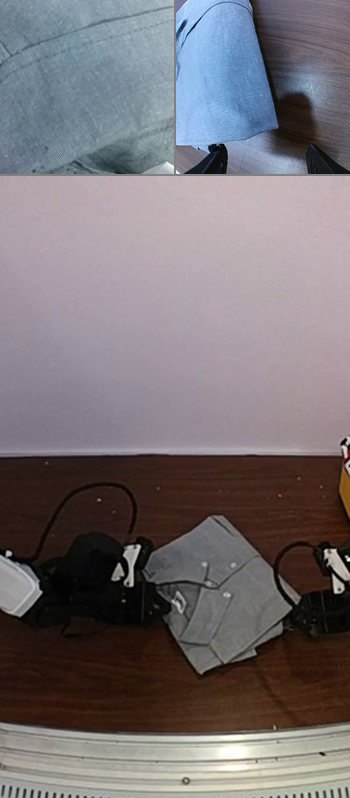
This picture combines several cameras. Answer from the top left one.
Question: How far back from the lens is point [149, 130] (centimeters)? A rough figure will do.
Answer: 9 cm or so.

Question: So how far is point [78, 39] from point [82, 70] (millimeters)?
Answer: Best guess: 13 mm.

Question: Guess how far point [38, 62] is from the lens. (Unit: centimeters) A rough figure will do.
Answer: It's 7 cm away.

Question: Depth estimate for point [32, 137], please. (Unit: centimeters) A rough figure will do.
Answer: Point [32, 137] sits about 6 cm away.

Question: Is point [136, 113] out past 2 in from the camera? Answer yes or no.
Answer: Yes

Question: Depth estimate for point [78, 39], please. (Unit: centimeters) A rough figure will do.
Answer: Point [78, 39] sits about 8 cm away.

